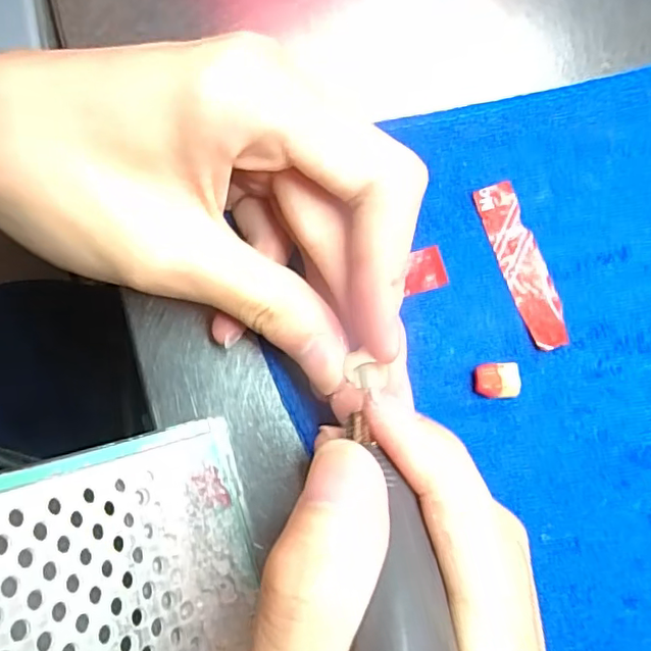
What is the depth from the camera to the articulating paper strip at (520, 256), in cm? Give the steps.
Opposite edges: (488, 185), (558, 348)
True span across the view: about 5.9 cm
Span in pixels = sqrt((558 - 488)^2 + (348 - 185)^2) = 177 px
Focal length: about 600 px
Depth = focal length * true span / span in pixels = 600 * 5.9 / 177 = 20.0 cm
